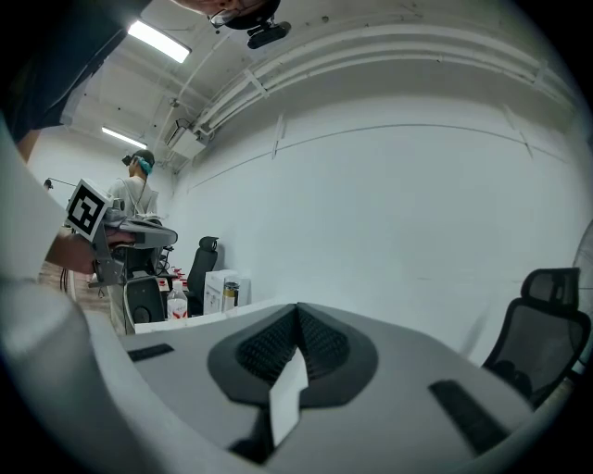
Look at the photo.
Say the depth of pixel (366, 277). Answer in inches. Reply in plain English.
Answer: Seen from the camera, pixel (366, 277) lies at a depth of 30 in.
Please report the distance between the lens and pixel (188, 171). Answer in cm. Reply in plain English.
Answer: Pixel (188, 171) is at a depth of 279 cm.
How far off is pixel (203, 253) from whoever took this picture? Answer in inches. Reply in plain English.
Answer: From the lens, pixel (203, 253) is about 54 in away.
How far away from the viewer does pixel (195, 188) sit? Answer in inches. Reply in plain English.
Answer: Pixel (195, 188) appears at a camera distance of 89 in.
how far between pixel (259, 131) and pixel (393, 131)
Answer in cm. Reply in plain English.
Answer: The distance separating pixel (259, 131) and pixel (393, 131) is roughly 150 cm.
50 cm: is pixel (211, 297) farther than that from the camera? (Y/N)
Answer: Y
